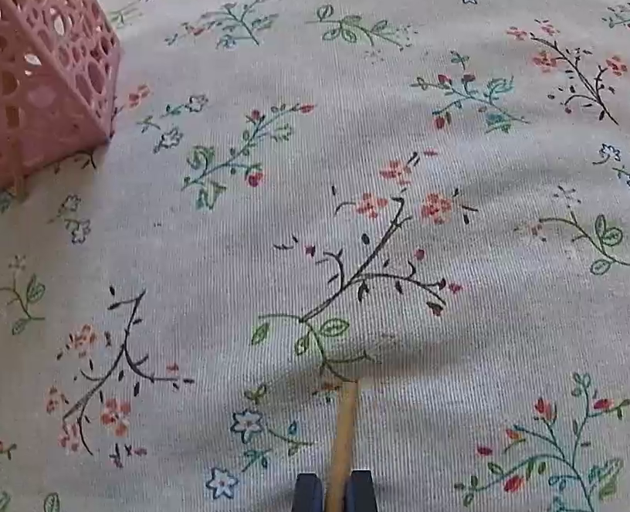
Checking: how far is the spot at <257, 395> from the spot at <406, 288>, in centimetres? 5.2 cm
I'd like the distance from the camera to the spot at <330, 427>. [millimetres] 120 mm
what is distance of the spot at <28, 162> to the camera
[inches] 6.4 in
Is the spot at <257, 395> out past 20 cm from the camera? nope
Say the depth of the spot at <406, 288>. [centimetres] 13.4 cm
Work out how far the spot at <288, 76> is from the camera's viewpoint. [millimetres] 175 mm
